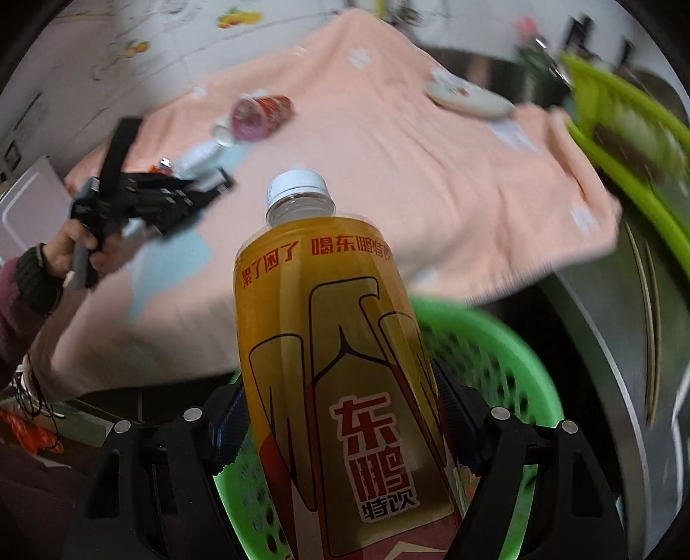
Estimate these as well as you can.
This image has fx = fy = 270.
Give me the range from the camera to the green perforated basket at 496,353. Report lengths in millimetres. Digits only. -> 192
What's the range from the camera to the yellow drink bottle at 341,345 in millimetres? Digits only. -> 77
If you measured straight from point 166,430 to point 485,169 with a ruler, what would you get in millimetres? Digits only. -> 296
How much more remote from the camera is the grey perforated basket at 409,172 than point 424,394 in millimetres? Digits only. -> not in this picture
